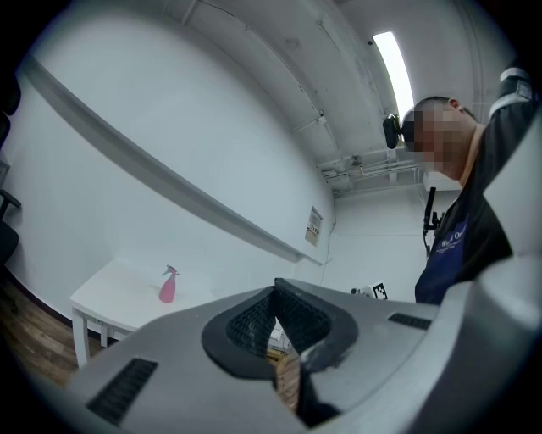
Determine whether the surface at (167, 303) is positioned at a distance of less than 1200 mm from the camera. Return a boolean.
True
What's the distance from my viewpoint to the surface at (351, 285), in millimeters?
1818 mm
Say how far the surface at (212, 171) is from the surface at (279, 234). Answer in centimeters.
93.4 cm
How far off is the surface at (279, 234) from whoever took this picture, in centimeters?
143.4 cm
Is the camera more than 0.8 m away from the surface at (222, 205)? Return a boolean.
True
